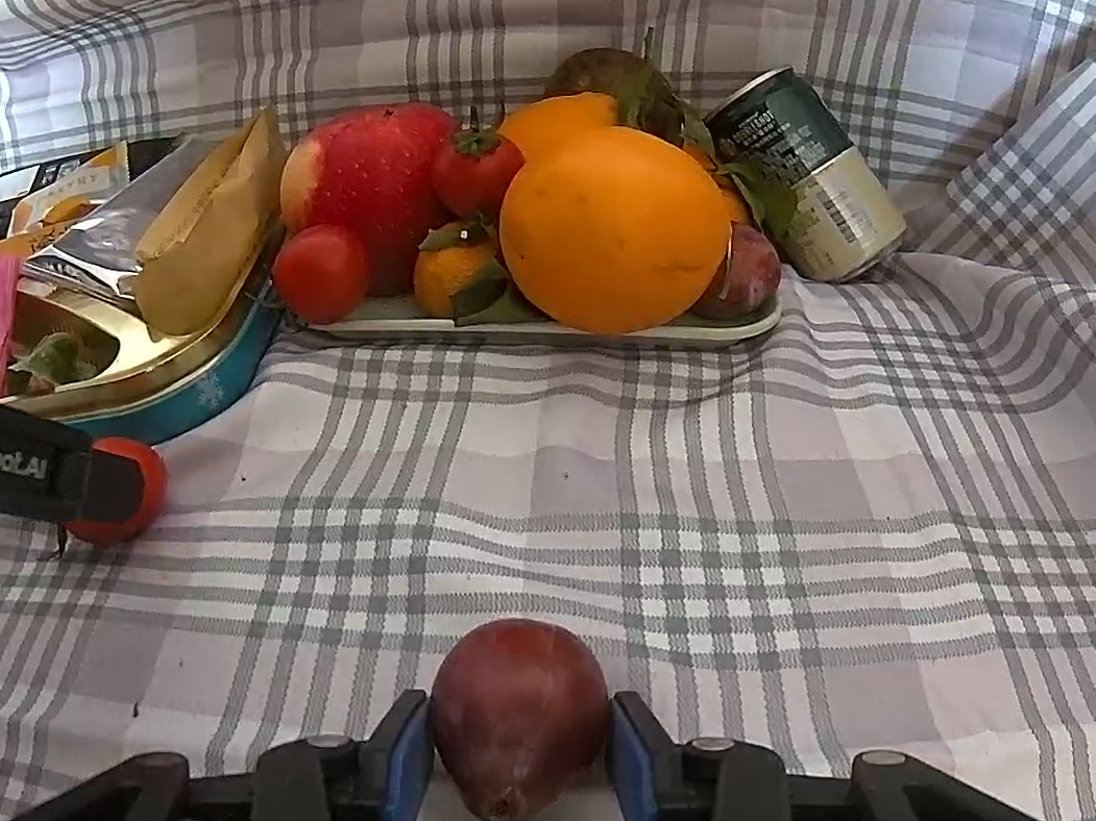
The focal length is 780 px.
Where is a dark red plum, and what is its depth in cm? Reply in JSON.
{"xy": [520, 731], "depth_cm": 12.5}
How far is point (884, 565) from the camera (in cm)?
19.9
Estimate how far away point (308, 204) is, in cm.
26.4
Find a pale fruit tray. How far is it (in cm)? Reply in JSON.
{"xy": [402, 321], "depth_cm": 27.1}
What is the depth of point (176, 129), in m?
0.371
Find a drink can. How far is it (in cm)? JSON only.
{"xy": [811, 174], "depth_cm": 29.9}
